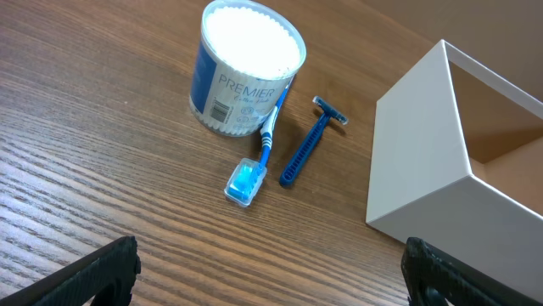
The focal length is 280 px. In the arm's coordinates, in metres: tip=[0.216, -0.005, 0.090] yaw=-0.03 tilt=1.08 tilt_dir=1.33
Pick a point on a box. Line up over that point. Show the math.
Box: at (455, 196)
Spot straight below the gripper: (209, 289)
Gap right in the image ≈ 0.146 m
Gap up in the image ≈ 0.055 m
Image right, in the arm's axes = (cos(yaw), sin(yaw)) = (cos(-0.03), sin(-0.03)) = (1.000, -0.030)
Image up, in the arm's axes = (-sin(yaw), cos(yaw)) = (0.030, 1.000)
Move = gap right * image right + gap up * image up = 0.146 * (1.000, -0.030) + 0.055 * (0.030, 1.000) = (0.148, 0.051) m
Goal = tip + move = (0.216, -0.005) + (0.148, 0.051) = (0.364, 0.046) m
Length of the move = sqrt(0.148^2 + 0.051^2) = 0.157 m
Already lined up (within 0.02 m)? 0.157 >= 0.02, so no
